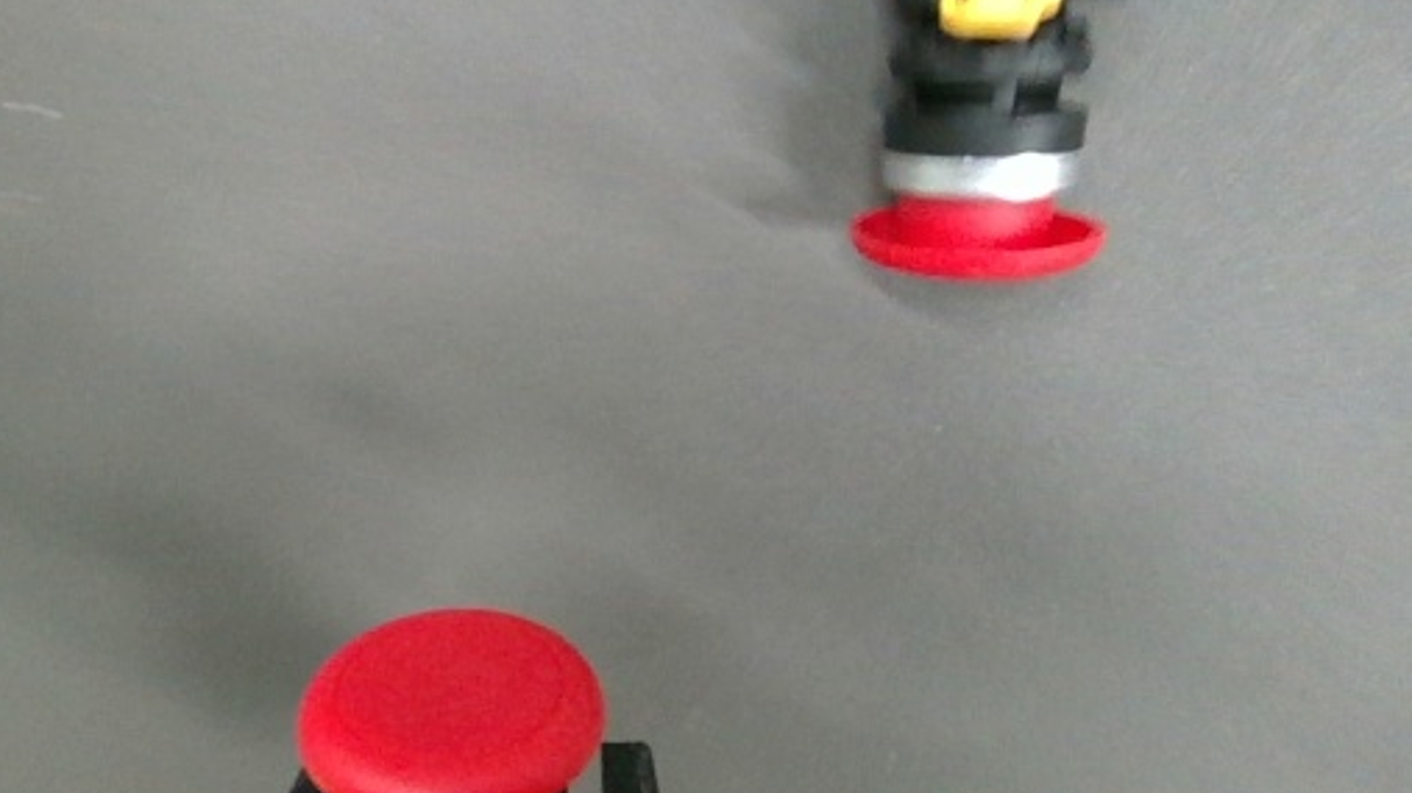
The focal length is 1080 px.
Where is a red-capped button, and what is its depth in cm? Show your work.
Position in the image: (446, 722)
Edge pixels: (299, 720), (602, 720)
Span in the image = 602 − 299 = 303 px
Physical span ≈ 3.7 cm
Distance from the camera = focal length × physical span / span in the image = 1080 × 3.7 / 303 = 13.2 cm
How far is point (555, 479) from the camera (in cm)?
20.7
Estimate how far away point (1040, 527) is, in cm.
20.4
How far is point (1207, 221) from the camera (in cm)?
18.0
